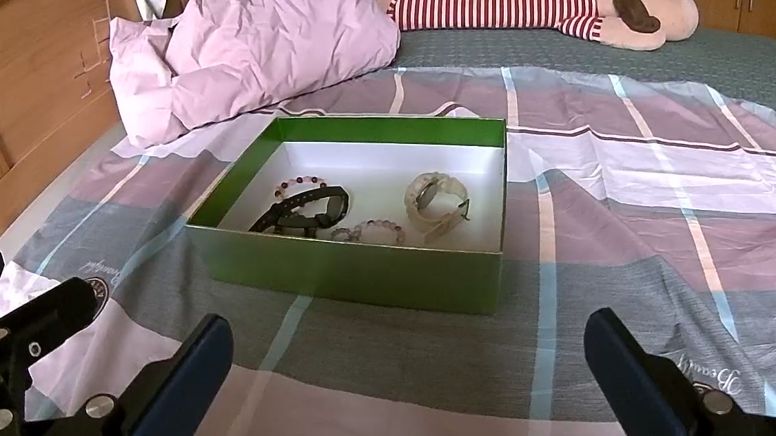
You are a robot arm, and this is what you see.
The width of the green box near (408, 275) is 0.288 m.
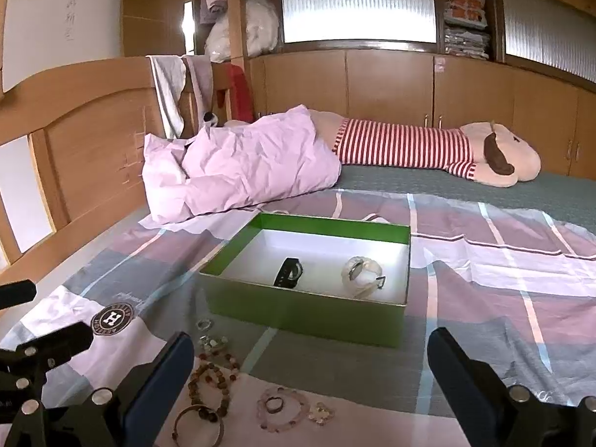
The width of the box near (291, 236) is 0.294 m.
